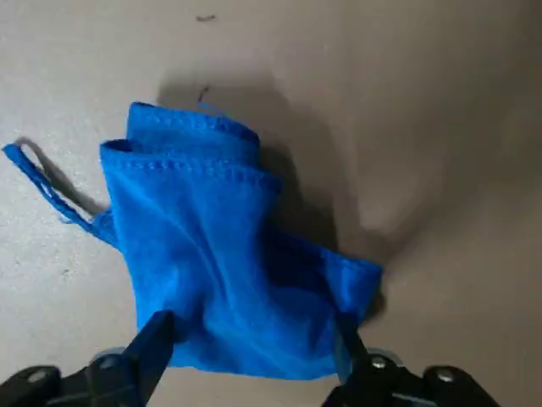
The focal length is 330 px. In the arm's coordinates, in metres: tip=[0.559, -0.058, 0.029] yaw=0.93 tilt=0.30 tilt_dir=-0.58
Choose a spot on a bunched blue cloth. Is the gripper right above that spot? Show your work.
Bunched blue cloth: pixel (195, 245)
Spot straight below the gripper: (254, 319)
Offset right in the picture ≈ -0.021 m
Offset up in the picture ≈ 0.047 m
Picture right, in the arm's axes = (cos(yaw), sin(yaw)) = (cos(0.93), sin(0.93)) = (0.598, 0.802)
Picture up, in the arm's axes = (-sin(yaw), cos(yaw)) = (-0.802, 0.598)
Move = offset right × picture right + offset up × picture up = -0.021 × (0.598, 0.802) + 0.047 × (-0.802, 0.598) = (-0.050, 0.011) m
Goal = tip + move = (0.559, -0.058) + (-0.050, 0.011) = (0.509, -0.047) m
Length of the move = √((-0.050)² + 0.011²) = 0.051 m
Lined up (within 0.02 m)? 0.051 ≥ 0.02, so no
